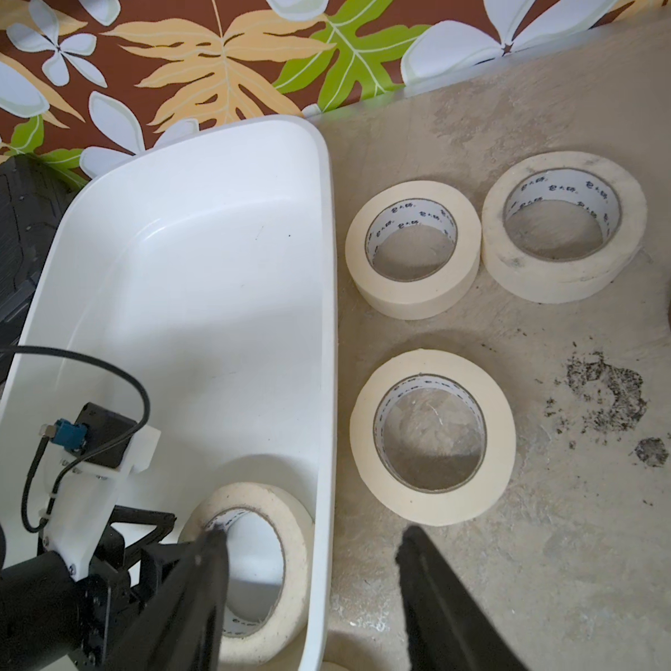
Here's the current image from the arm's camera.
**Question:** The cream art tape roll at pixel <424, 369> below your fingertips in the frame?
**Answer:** no

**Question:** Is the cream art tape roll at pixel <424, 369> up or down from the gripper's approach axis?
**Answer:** down

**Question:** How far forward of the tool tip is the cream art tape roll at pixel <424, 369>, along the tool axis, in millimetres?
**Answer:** 191 mm

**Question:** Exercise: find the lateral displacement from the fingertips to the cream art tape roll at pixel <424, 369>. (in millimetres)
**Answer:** 89 mm right

